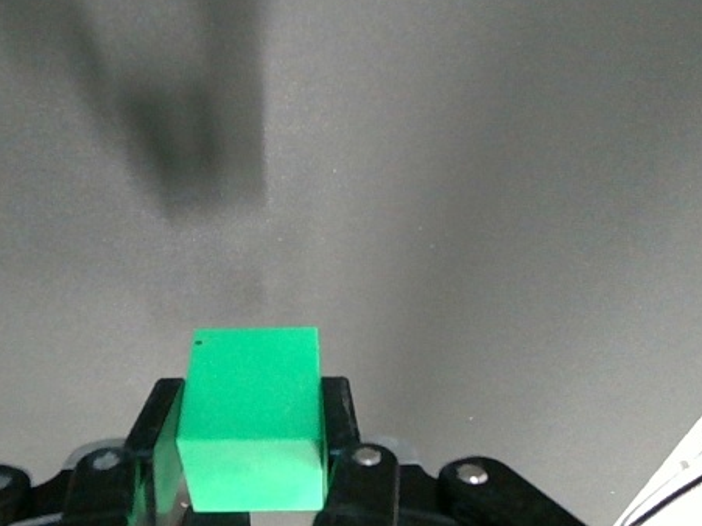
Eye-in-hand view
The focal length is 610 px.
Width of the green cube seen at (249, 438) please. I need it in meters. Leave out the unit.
0.033

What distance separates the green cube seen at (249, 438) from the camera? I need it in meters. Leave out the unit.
0.139

